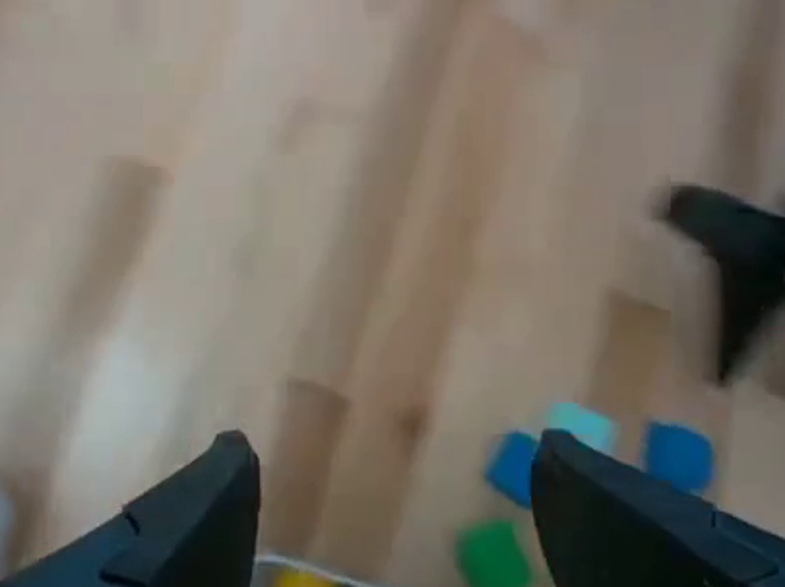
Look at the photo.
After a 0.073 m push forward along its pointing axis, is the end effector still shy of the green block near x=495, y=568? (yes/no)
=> yes
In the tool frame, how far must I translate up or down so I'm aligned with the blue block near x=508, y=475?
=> 4.7 in down
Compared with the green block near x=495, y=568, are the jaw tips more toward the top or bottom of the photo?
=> top
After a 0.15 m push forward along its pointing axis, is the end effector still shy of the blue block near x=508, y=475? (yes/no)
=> yes
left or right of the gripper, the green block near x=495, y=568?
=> right
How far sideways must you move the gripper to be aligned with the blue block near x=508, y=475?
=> 3.2 in right
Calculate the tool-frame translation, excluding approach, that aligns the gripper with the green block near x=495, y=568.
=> 2.8 in right, 6.3 in down
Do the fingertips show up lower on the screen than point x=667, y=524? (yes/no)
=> no
